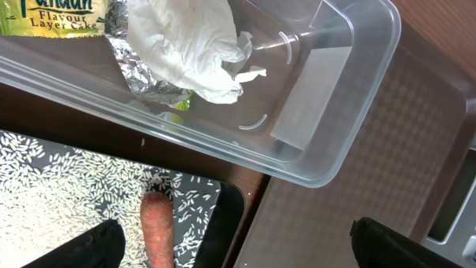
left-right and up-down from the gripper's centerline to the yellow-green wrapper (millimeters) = 122 left, 72 up
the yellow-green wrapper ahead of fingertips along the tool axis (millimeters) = 119
